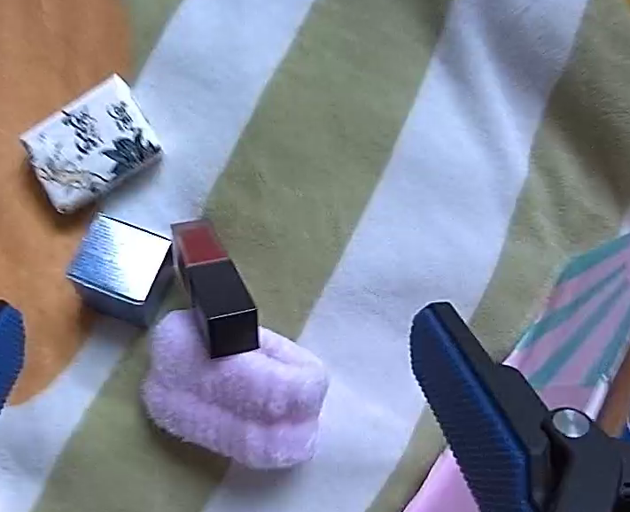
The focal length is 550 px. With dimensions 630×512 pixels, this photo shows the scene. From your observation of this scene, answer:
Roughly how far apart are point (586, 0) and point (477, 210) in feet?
0.44

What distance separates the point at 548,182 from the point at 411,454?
15.5cm

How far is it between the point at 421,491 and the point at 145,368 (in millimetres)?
143

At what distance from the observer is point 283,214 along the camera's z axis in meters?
0.27

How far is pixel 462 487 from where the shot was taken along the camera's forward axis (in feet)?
0.70

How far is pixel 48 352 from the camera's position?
0.24m

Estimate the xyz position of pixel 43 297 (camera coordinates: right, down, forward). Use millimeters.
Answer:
(-133, 24, 247)

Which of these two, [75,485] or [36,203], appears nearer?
[75,485]

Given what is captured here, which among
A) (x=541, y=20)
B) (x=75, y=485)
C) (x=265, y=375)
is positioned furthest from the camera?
(x=541, y=20)

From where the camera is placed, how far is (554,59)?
26.0cm

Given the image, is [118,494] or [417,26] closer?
[118,494]

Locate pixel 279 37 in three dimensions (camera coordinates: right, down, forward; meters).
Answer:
(-0.017, -0.116, 0.273)

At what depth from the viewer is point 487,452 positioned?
8.6 cm

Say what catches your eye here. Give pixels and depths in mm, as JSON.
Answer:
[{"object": "pink roll", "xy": [236, 400], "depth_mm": 209}, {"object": "cube box", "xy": [120, 267], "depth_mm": 226}, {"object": "lipstick box", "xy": [213, 285], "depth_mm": 215}]

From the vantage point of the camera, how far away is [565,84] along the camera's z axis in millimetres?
263

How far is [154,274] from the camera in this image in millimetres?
227

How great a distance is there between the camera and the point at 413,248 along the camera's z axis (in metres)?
0.26

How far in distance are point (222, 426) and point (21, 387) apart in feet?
0.36
